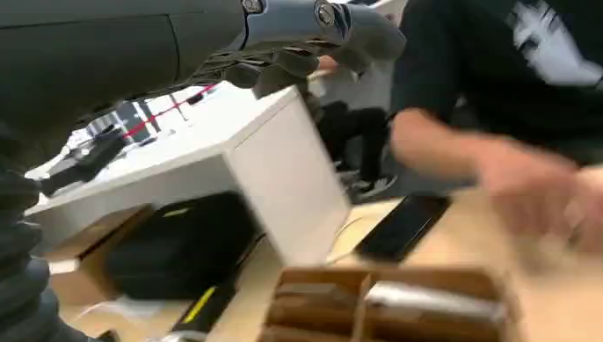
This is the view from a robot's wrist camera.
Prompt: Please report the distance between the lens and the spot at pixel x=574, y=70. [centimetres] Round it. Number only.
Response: 53

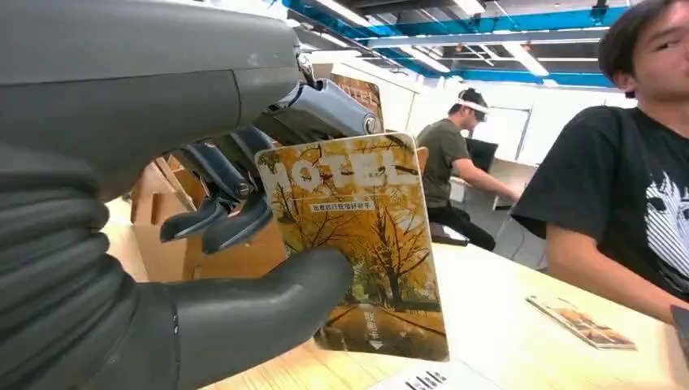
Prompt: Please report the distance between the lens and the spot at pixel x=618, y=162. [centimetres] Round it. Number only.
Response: 56

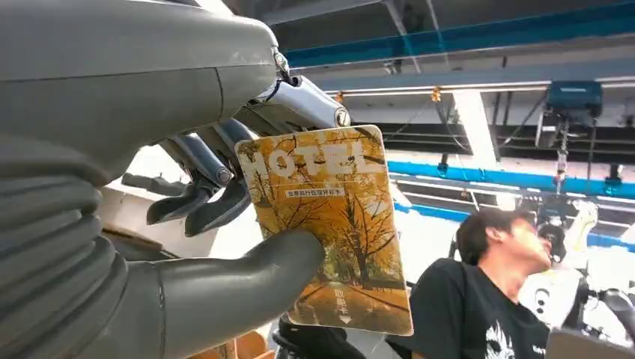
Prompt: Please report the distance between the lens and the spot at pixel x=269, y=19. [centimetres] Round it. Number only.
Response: 268

